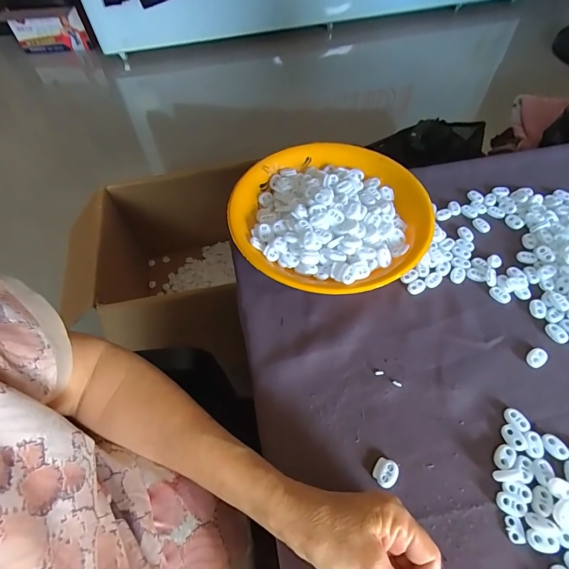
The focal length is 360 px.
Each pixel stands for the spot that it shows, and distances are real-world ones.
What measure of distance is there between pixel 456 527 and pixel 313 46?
8.349 feet

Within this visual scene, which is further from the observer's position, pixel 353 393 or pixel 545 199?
pixel 545 199

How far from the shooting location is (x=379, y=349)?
0.38m

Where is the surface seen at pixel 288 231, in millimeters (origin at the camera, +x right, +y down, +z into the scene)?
(4, -62, 418)

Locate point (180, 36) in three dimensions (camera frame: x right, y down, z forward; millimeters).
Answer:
(-676, -1609, 2321)

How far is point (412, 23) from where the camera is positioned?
2.25 m

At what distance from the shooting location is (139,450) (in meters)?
0.30

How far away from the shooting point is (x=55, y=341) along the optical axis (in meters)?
0.26

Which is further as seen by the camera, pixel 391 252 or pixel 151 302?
pixel 151 302

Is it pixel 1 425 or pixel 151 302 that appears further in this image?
pixel 151 302

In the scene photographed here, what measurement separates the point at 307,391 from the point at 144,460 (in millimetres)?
156

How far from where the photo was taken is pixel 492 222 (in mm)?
473

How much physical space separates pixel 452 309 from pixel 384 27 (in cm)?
247.2

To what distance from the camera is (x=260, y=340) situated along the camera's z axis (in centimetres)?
38.8

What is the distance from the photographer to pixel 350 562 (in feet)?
0.74

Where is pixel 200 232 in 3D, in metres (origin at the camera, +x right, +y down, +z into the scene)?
(-0.252, -0.156, 1.072)

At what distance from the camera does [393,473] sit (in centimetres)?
30.8

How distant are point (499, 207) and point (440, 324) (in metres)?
0.21

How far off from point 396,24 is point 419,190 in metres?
2.40

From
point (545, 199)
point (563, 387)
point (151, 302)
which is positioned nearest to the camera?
point (563, 387)

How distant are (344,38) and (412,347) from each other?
2449 millimetres

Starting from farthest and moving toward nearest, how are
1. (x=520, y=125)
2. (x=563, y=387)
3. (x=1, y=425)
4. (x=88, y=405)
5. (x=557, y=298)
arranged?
(x=520, y=125), (x=557, y=298), (x=563, y=387), (x=88, y=405), (x=1, y=425)

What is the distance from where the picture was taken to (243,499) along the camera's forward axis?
10.22 inches
